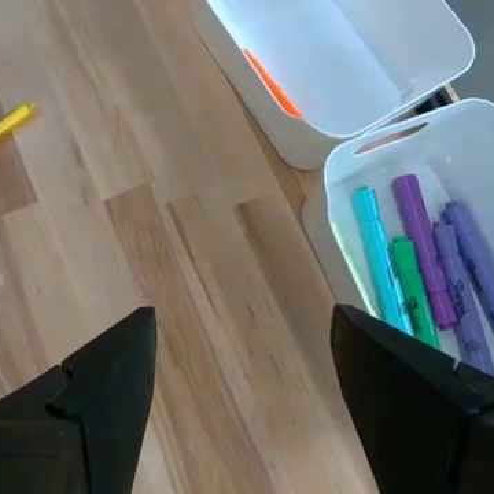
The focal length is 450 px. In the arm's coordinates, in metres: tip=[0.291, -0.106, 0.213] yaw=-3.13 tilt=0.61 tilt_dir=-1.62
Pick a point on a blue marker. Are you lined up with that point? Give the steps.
Blue marker: at (386, 283)
Where the gripper would land if it went straight down: (208, 348)
Error right in the picture: about 0.130 m
Error up in the picture: about 0.047 m
Picture right, in the arm's axes = (cos(yaw), sin(yaw)) = (cos(-3.13), sin(-3.13)) = (-1.000, -0.012)
Picture up, in the arm's axes = (-sin(yaw), cos(yaw)) = (0.012, -1.000)
Move = error right * picture right + error up * picture up = 0.130 * (-1.000, -0.012) + 0.047 * (0.012, -1.000) = (-0.129, -0.049) m
Goal = tip + move = (0.291, -0.106) + (-0.129, -0.049) = (0.162, -0.155) m
Length of the move = sqrt((-0.129)^2 + (-0.049)^2) = 0.138 m
Lined up (within 0.02 m)? 0.138 >= 0.02, so no
